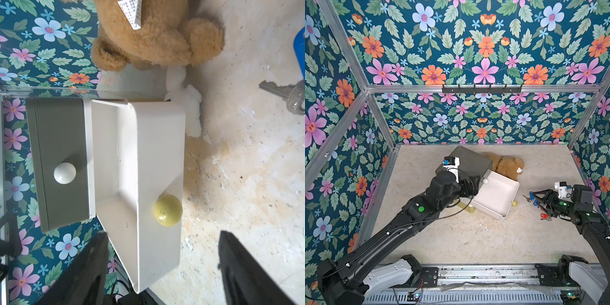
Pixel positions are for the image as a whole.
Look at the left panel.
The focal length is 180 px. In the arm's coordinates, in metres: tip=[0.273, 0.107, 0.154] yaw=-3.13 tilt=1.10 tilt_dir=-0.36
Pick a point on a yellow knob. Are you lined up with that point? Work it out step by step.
Yellow knob: at (167, 210)
Spot straight below the gripper: (304, 188)
Gap right in the picture ~ -0.067 m
Gap up in the picture ~ -0.026 m
Picture right, in the arm's axes = (cos(yaw), sin(yaw)) = (cos(-3.13), sin(-3.13)) = (-1.000, -0.012)
Picture up, in the arm's axes = (-sin(yaw), cos(yaw)) = (0.012, -1.000)
Move = gap right * picture right + gap up * picture up = -0.067 * (-1.000, -0.012) + (-0.026) * (0.012, -1.000) = (0.067, 0.027) m
Target = tip + move = (0.273, 0.107) + (0.067, 0.027) = (0.340, 0.134) m
Distance to move = sqrt(0.067**2 + 0.027**2) = 0.072 m
Lined up (within 0.02 m)? 0.072 >= 0.02, so no
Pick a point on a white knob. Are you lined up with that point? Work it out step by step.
White knob: at (64, 173)
Spot straight below the gripper: (304, 188)
Gap right in the picture ~ -0.214 m
Gap up in the picture ~ -0.022 m, ignoring height (the point only appears above the landing spot because of the viewpoint)
Picture right, in the arm's axes = (cos(yaw), sin(yaw)) = (cos(-3.13), sin(-3.13)) = (-1.000, -0.012)
Picture up, in the arm's axes = (-sin(yaw), cos(yaw)) = (0.012, -1.000)
Move = gap right * picture right + gap up * picture up = -0.214 * (-1.000, -0.012) + (-0.022) * (0.012, -1.000) = (0.214, 0.025) m
Target = tip + move = (0.273, 0.107) + (0.214, 0.025) = (0.487, 0.132) m
Distance to move = sqrt(0.214**2 + 0.025**2) = 0.215 m
Lined up (within 0.02 m)? 0.215 >= 0.02, so no
